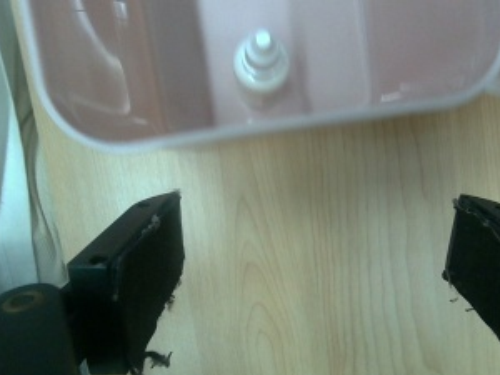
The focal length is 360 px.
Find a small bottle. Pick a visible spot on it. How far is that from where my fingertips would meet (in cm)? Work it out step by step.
Where the fingertips would meet: at (308, 220), depth ≈ 11.2 cm
Small bottle: at (260, 64), depth ≈ 23.7 cm
Ahead = object depth - fingertip depth = 23.7 - 11.2 = 12.5 cm
Right of the fingertips ≈ -2.1 cm
Down from the fingertips ≈ -9.5 cm
Total distance = √(ahead² + right² + down²) = √(12.5² + (-2.1)² + (-9.5)²) = 15.8 cm
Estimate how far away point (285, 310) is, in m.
0.259
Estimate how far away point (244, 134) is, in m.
0.243
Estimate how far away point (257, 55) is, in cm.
23.6
